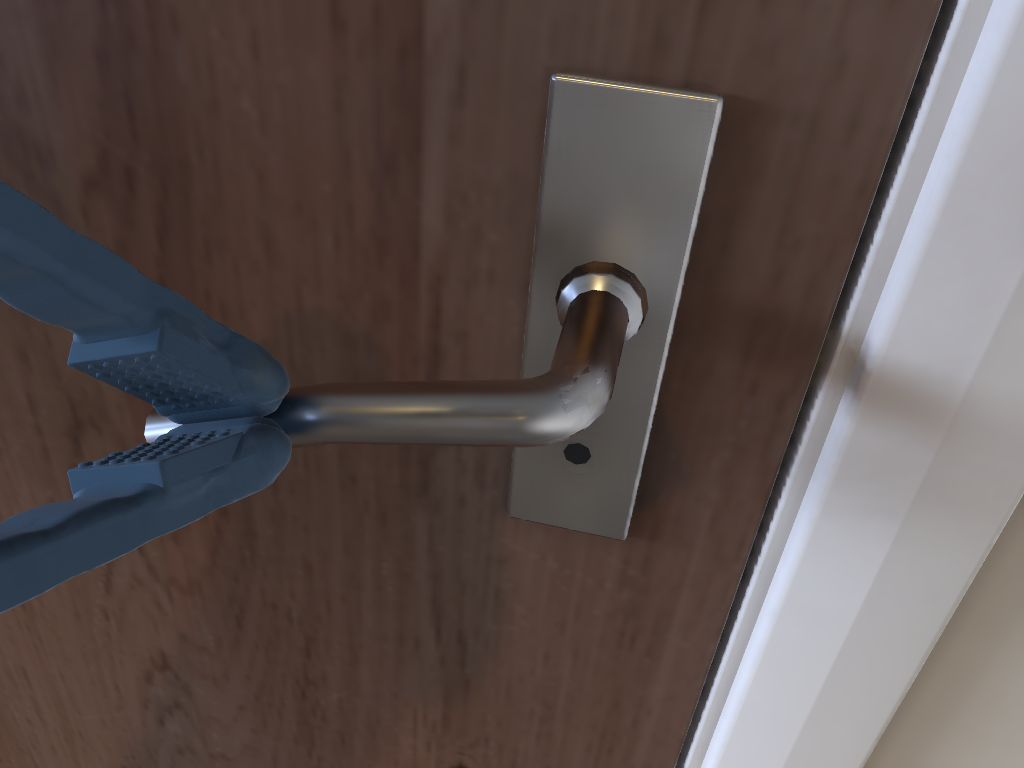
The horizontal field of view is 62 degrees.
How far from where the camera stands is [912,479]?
23.5cm

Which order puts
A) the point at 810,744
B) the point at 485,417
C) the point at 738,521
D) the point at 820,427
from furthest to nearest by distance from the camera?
the point at 810,744
the point at 738,521
the point at 820,427
the point at 485,417

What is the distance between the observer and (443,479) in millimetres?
295

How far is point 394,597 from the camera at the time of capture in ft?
1.106

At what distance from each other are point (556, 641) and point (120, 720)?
25.7cm

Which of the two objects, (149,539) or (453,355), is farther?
(453,355)

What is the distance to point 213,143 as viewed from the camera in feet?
0.788

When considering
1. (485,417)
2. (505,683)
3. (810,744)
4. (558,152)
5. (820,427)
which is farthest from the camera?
(505,683)

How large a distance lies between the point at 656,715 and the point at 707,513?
113 millimetres

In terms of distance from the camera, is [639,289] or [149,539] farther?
[639,289]

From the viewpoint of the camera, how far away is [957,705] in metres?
0.301

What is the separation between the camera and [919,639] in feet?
0.879

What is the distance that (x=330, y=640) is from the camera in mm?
362

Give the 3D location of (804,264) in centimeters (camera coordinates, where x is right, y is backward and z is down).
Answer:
(7.7, -22.3, -3.1)

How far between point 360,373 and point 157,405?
3.30 inches

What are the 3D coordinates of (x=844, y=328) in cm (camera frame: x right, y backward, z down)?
(9.0, -23.0, -1.5)

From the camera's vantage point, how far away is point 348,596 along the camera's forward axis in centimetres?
34.3

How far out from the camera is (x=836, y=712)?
0.296 metres

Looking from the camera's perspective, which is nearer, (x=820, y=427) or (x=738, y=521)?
(x=820, y=427)

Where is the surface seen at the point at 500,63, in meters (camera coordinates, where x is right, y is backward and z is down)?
(-0.003, -0.211, -0.079)

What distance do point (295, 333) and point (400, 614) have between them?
0.431 feet

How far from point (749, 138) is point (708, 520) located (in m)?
0.127

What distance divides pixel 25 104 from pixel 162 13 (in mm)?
57
